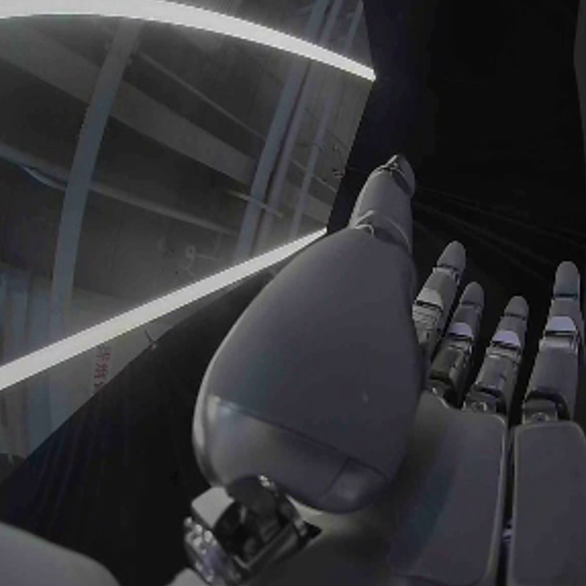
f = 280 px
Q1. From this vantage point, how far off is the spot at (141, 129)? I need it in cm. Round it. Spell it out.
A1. One hundred eighty-nine centimetres.

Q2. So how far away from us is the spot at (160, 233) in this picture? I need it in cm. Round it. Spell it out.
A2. Two hundred forty-seven centimetres.

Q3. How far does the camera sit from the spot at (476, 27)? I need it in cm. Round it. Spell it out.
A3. Seventy-nine centimetres.

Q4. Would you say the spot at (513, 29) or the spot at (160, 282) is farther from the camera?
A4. The spot at (160, 282).

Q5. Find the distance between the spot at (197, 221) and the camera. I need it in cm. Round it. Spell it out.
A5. Two hundred fifty-one centimetres.

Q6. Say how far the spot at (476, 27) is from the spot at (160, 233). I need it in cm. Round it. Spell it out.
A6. Two hundred sixty-nine centimetres.

